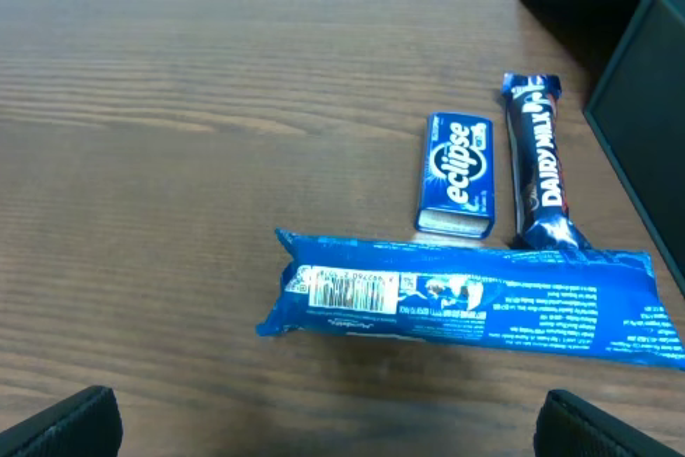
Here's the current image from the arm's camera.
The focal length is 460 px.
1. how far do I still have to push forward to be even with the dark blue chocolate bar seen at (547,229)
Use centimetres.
The dark blue chocolate bar seen at (547,229): 13.4 centimetres.
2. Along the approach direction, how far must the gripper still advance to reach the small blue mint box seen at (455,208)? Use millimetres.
About 150 millimetres along the axis.
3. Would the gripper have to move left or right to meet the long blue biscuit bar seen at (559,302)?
right
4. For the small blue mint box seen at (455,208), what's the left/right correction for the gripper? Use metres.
0.068 metres right or so.
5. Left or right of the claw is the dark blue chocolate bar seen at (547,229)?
It's right for the dark blue chocolate bar seen at (547,229).
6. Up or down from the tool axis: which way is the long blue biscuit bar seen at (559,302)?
In the end effector's frame, pointing straight at the long blue biscuit bar seen at (559,302) requires the gripper to move down.
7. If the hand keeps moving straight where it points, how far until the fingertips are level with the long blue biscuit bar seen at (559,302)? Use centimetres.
8.6 centimetres in the pointing direction.
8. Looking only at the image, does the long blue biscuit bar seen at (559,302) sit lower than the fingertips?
No.
